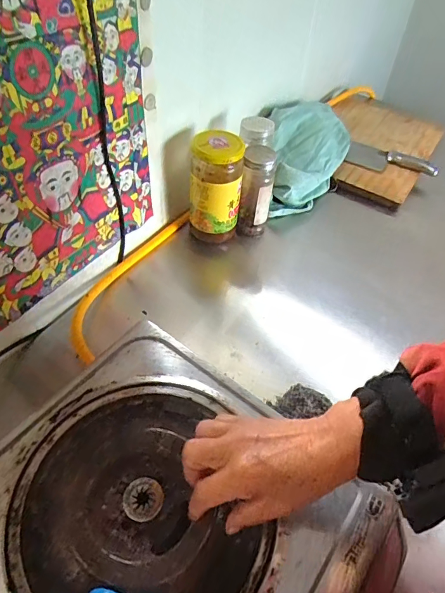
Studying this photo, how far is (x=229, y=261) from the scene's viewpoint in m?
0.839

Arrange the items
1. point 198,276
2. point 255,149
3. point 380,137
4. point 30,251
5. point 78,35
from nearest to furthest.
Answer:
point 78,35, point 30,251, point 255,149, point 198,276, point 380,137

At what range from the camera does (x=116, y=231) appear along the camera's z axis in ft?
2.101

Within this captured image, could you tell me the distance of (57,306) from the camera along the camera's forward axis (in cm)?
61.7

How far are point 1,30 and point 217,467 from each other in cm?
42.7

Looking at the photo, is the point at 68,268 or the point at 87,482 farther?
the point at 68,268

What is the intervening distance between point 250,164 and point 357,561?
543mm

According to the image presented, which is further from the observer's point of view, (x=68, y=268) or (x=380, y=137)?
(x=380, y=137)

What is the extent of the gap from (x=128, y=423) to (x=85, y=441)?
0.043 m

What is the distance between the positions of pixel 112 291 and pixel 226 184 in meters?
0.259

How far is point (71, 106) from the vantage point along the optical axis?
0.468m

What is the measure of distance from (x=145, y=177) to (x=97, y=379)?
0.344 metres

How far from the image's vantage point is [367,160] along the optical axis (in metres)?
0.927

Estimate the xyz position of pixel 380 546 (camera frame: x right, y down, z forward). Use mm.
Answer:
(137, 218, 361)

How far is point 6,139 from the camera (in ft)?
1.392

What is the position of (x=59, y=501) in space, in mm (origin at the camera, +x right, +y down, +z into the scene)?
(-142, 178, 360)

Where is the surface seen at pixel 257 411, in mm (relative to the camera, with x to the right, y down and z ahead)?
(35, 117, 422)

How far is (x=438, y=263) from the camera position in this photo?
127.7 cm

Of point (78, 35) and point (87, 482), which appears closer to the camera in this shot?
point (87, 482)

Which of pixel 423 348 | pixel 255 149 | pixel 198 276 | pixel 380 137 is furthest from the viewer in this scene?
pixel 380 137

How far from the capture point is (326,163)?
2.799 ft

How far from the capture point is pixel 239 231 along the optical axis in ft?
2.527

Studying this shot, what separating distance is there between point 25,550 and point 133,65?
53.3 cm
